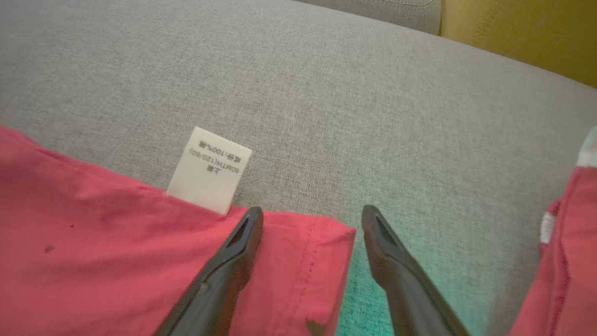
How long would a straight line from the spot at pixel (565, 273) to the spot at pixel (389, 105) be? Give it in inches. Approx. 5.4 in
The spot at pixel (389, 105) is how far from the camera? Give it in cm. Approx. 18.4 cm
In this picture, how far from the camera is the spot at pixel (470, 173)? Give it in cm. Approx. 15.2 cm
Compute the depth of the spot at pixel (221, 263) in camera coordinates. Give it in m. Approx. 0.077 m
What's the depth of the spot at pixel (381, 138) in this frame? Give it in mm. Approx. 162 mm
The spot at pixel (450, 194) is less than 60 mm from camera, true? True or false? False
